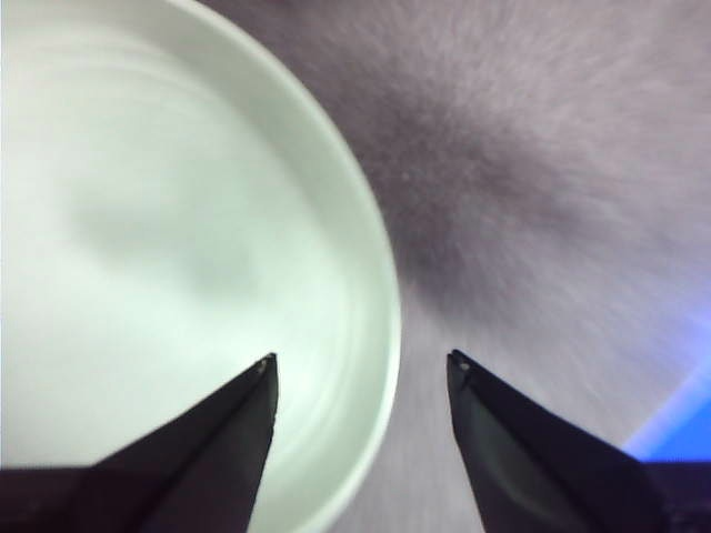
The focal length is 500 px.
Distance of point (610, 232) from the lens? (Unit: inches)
around 6.0 inches

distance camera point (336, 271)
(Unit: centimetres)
around 15.9 centimetres

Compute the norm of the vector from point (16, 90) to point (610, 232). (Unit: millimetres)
around 190 millimetres

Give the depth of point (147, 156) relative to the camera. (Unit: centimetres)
around 16.3 centimetres

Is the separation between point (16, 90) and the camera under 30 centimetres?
yes

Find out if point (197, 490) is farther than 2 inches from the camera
yes

